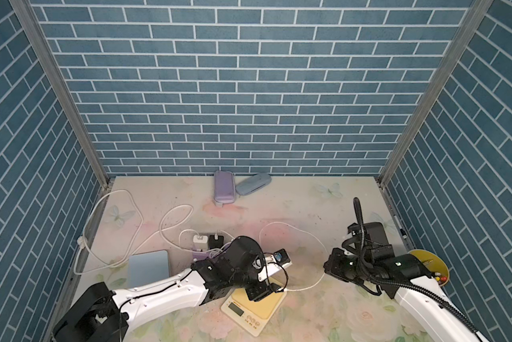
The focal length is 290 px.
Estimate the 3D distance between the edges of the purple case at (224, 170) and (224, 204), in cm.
16.7
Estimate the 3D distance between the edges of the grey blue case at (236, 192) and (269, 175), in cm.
16.4
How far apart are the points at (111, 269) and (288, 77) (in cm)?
84.5
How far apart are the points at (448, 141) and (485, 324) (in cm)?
52.8
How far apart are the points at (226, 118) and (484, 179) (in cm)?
78.0
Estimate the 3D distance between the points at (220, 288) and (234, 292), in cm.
30.5
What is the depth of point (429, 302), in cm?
49.3
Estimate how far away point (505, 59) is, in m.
0.720
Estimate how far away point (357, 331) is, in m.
0.855
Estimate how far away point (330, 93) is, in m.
0.979
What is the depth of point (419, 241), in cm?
105.2
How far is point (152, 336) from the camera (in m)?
0.840
